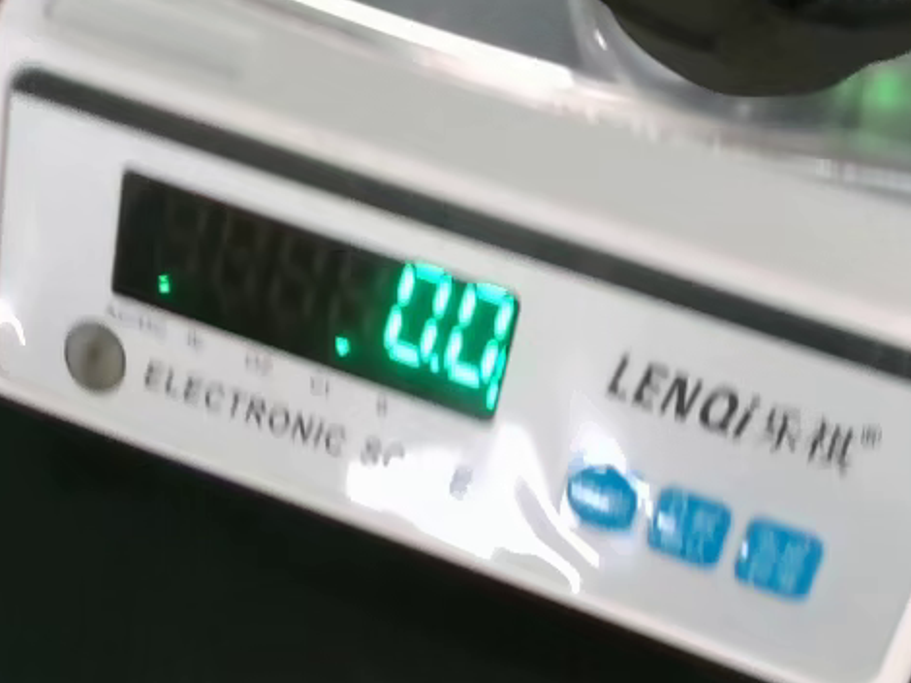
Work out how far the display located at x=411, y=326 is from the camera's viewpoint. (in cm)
20.3 centimetres.
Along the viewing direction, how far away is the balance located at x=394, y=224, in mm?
198 millimetres.
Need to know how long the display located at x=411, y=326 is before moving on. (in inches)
2.9 inches.
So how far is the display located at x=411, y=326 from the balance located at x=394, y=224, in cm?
1.8 centimetres.
